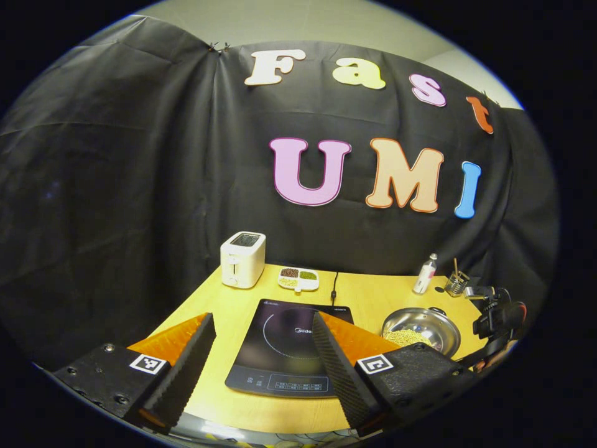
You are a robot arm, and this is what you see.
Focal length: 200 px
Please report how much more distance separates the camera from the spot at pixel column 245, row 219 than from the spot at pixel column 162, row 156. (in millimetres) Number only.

268

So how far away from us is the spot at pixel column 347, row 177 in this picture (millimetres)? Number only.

730

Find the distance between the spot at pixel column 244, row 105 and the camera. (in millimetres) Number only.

711

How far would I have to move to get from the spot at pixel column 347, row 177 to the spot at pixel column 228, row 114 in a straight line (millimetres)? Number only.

599

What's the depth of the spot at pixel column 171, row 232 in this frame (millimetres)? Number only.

695

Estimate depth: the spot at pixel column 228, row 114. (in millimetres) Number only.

721

